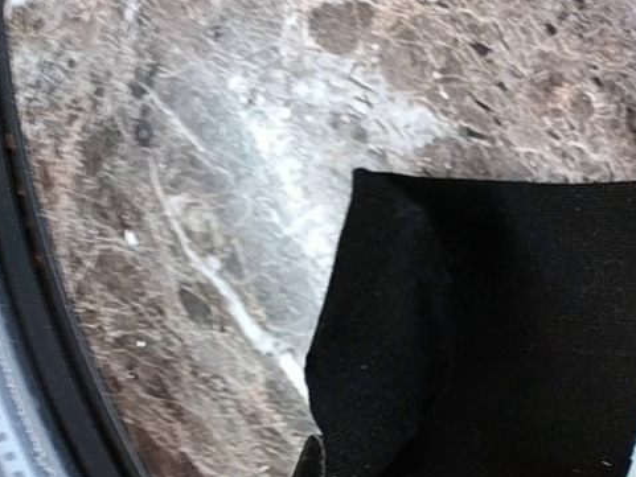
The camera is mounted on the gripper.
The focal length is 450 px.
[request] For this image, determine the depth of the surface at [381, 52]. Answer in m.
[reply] 0.102 metres
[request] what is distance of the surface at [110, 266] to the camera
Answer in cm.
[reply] 14.1 centimetres
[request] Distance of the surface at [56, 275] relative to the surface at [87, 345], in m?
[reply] 0.030 metres
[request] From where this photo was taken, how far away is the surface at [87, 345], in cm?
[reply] 14.9 centimetres
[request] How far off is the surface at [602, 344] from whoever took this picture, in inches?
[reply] 3.3 inches
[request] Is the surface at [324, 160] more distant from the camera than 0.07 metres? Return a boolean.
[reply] true
